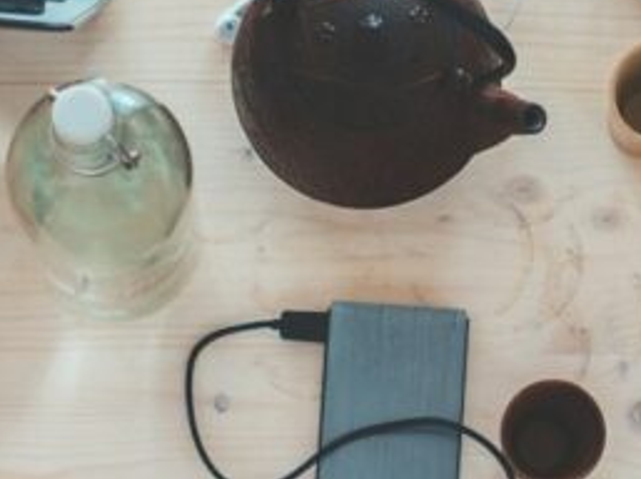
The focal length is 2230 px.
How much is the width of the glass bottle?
approx. 8.8 centimetres
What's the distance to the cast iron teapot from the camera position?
approx. 103.2 centimetres
